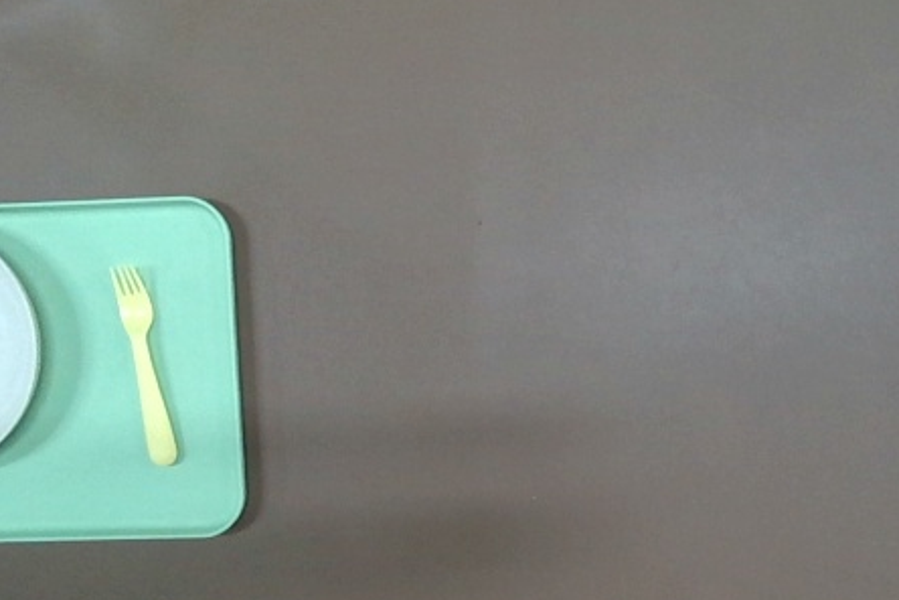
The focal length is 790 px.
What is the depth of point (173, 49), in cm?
60.0
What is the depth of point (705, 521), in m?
0.608
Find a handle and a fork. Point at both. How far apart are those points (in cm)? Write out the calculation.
Handle: at (160, 438), depth: about 61.3 cm
Fork: at (132, 296), depth: about 61.0 cm
Difference across the image: about 11.3 cm
Depth difference = 61.3 - 61.0 = 0.3 cm
Distance = sqrt(difference across the image^2 + depth difference^2) = sqrt(11.3^2 + 0.3^2) = 11.3 cm
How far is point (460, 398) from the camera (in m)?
0.609
